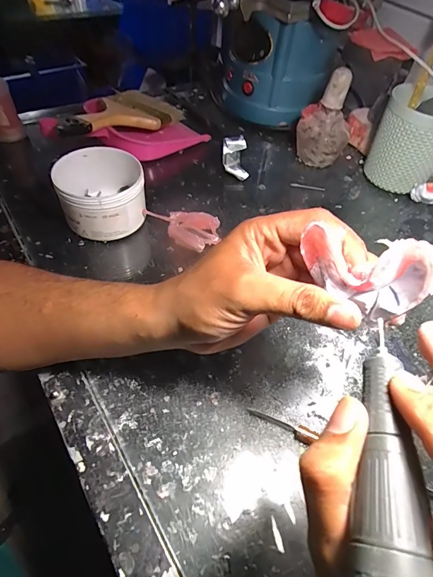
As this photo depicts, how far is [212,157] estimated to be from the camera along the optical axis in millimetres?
529

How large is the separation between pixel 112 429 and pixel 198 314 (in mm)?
135

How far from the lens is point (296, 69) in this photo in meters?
0.534

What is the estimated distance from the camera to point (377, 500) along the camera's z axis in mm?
120

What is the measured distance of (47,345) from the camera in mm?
266

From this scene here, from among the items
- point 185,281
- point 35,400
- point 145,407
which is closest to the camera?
point 185,281

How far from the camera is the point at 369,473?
127 millimetres

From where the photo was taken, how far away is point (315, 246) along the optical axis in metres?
0.200

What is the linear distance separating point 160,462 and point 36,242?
275 mm

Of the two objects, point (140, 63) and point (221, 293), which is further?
point (140, 63)

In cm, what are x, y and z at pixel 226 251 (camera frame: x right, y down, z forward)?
(0.6, -2.2, 22.2)

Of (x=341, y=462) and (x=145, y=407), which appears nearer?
(x=341, y=462)

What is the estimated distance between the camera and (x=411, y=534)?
11.2cm

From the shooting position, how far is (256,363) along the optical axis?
0.322 metres

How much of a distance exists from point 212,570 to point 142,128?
0.522m

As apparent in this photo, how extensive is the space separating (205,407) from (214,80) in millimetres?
567

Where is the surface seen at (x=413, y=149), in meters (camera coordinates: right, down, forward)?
(0.247, -0.174, 0.454)

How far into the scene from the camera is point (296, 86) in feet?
1.822

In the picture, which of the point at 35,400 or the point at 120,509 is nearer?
the point at 120,509

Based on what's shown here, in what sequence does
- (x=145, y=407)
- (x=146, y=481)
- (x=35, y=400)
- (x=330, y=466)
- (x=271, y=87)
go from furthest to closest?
(x=35, y=400)
(x=271, y=87)
(x=145, y=407)
(x=146, y=481)
(x=330, y=466)

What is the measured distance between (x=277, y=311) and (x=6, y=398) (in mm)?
1180

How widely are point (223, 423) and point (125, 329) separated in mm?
114

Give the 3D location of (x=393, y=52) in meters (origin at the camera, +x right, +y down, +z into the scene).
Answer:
(0.211, -0.280, 0.435)
